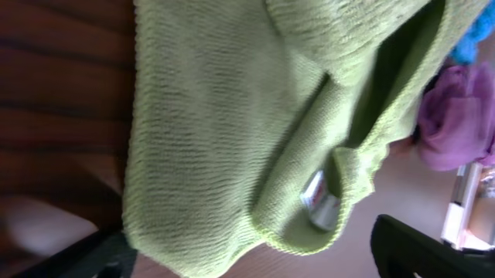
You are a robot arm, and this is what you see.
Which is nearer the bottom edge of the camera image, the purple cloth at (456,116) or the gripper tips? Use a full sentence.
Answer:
The gripper tips are closer to the bottom edge than the purple cloth at (456,116).
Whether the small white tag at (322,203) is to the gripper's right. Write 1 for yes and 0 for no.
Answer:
1
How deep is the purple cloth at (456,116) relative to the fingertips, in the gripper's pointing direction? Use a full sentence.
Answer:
Along the gripper's pointing direction, the purple cloth at (456,116) lies ahead of the fingertips by 5.2in.
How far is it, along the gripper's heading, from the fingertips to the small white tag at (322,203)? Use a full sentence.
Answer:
Counting only the direction the gripper points, the small white tag at (322,203) is ahead of the jaw tips by 1.8in.
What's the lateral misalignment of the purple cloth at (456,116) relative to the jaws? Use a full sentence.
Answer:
The sideways correction needed to align the end effector with the purple cloth at (456,116) is 7.1in to the right.
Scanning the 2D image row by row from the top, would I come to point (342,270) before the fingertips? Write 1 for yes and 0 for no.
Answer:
0.
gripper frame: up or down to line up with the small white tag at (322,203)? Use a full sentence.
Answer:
For pointing at the small white tag at (322,203), the required vertical shift in the gripper's frame is down.
